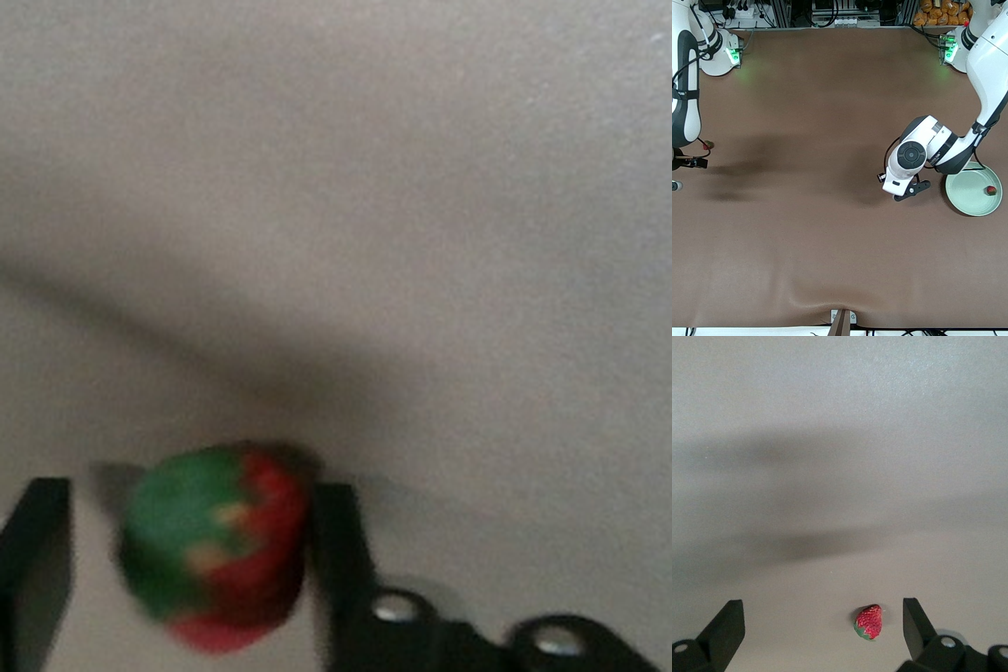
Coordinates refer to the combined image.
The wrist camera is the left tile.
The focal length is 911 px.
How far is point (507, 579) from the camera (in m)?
0.17
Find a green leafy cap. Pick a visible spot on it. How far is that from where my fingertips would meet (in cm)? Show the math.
Where the fingertips would meet: pixel (189, 566), depth ≈ 16.4 cm
Green leafy cap: pixel (214, 549), depth ≈ 14.2 cm
Ahead = object depth − fingertip depth = 14.2 − 16.4 = -2.2 cm
Right of the fingertips ≈ 0.5 cm
Down from the fingertips ≈ -1.1 cm
Straight-line distance = √(ahead² + right² + down²) = √((-2.2)² + 0.5² + (-1.1)²) = 2.5 cm
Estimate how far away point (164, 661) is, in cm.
17.9
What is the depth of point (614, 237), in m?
0.14
